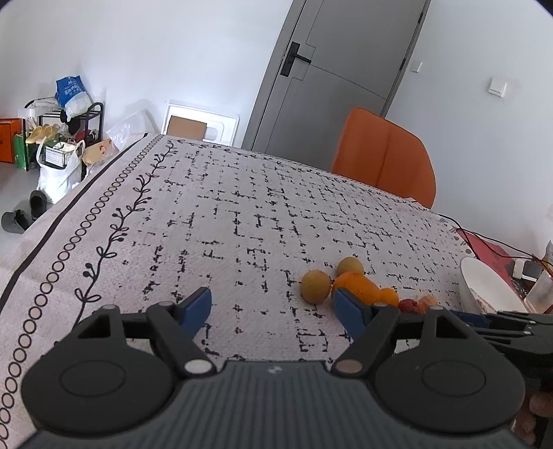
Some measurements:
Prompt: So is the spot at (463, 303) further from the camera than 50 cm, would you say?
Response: no

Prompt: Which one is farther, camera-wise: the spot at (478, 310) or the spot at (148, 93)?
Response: spot at (148, 93)

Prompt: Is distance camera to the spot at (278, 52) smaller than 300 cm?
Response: yes

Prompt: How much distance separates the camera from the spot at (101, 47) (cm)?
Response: 104.6

